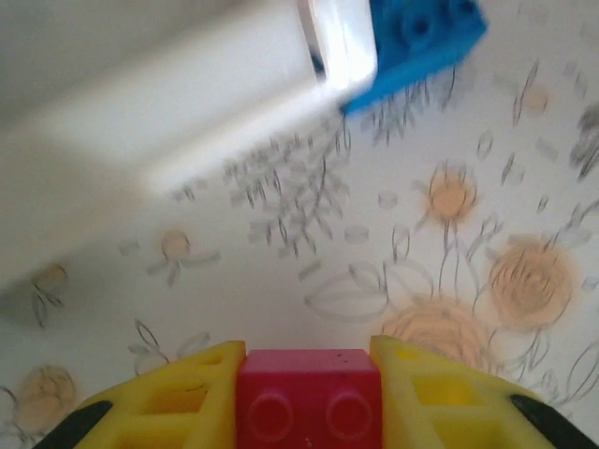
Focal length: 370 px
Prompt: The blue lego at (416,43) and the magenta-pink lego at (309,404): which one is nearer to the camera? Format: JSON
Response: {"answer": "magenta-pink lego"}

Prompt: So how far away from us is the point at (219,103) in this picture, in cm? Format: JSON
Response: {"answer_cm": 8.2}

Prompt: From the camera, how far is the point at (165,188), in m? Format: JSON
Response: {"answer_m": 0.087}

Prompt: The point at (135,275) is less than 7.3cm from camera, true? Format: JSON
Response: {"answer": false}

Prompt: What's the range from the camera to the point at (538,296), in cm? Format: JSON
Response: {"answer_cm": 11.7}

